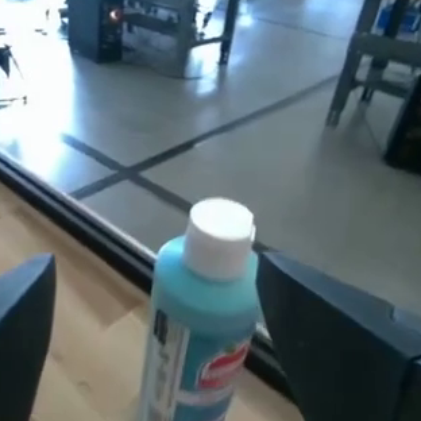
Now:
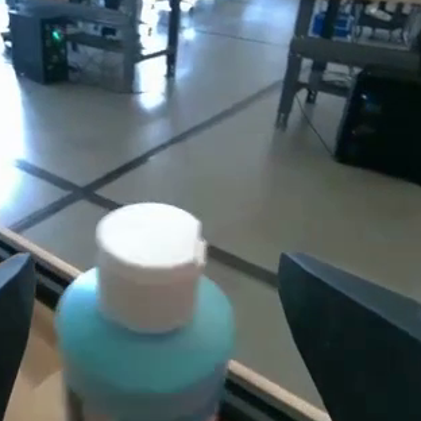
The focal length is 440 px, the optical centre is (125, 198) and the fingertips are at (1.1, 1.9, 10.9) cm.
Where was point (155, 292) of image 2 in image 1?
[221, 254]
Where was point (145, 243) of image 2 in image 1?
[221, 225]
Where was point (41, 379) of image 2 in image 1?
[110, 322]
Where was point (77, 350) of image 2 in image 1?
[169, 282]
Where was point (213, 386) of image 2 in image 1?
[251, 319]
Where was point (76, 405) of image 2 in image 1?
[161, 319]
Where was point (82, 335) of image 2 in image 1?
[173, 274]
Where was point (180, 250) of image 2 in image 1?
[239, 231]
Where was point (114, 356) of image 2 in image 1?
[191, 290]
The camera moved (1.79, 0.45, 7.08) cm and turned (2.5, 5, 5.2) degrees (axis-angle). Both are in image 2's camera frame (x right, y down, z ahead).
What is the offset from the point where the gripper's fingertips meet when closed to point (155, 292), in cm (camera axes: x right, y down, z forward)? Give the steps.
Same point in image 1: (221, 254)
Lens distortion: small
With the camera's turn undone = (221, 254) rotated by (-2.5, -5, -5.2) degrees = (187, 265)
Shift in x = 187 - 155 = 32 px
Pixels from centre = 187 - 125 = 62 px
Depth = (focal length · move right - pixels from centre · move ahead) / shift = (440 · 1.79 - 62 · 7.08) / 32 = (787.6 - 438.96) / 32 = 348.64 / 32 = 10.9 cm
Right of the camera = (x - centre x) · depth / focal length = (155 - 125) · 10.9 / 440 = 0.7 cm
Down from the camera = (y - centre y) · depth / focal length = (292 - 198) · 10.9 / 440 = 2.3 cm
From the fingertips = (right, down, depth) - fingertips = (0.7, 2.3, 10.9) - (1.1, 1.9, 10.9) = (-0.4, 0.4, 0.0) cm
Between the fingers? yes
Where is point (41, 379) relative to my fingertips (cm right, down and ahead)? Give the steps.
Same point in image 1: (110, 322)
Lens distortion: small
With the camera's turn undone = (110, 322) rotated by (-2.5, -5, -5.2) degrees = (83, 346)
Shift in x = 83 - 41 = 42 px
Pixels from centre = 83 - 125 = -42 px
Depth = (focal length · move right - pixels from centre · move ahead) / shift = (440 · 1.79 - (-42) · 7.08) / 42 = (787.6 - (-297.36)) / 42 = 1084.96 / 42 = 25.8 cm
Right of the camera = (x - centre x) · depth / focal length = (41 - 125) · 25.8 / 440 = -4.9 cm
Down from the camera = (y - centre y) · depth / focal length = (379 - 198) · 25.8 / 440 = 10.6 cm
From the fingertips = (right, down, depth) - fingertips = (-4.9, 10.6, 25.8) - (1.1, 1.9, 10.9) = (-6.0, 8.7, 14.9) cm
Between the fingers? no
